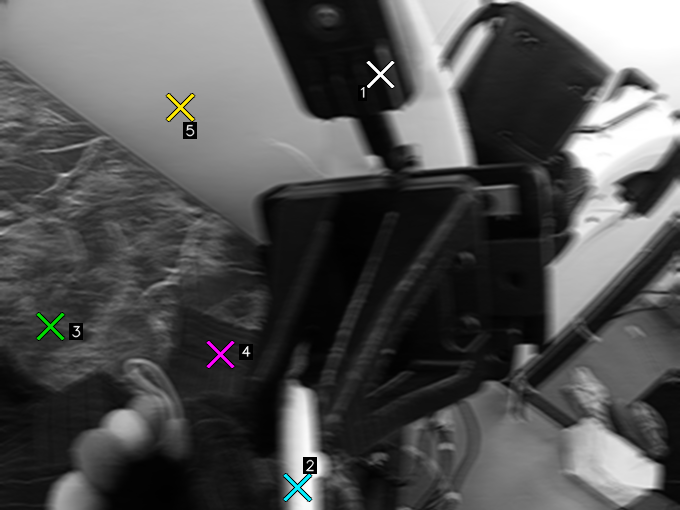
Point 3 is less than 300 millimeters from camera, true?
nope
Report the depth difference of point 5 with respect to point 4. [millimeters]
180
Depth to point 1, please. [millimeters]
140
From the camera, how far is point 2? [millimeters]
78
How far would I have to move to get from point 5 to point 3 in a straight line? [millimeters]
379
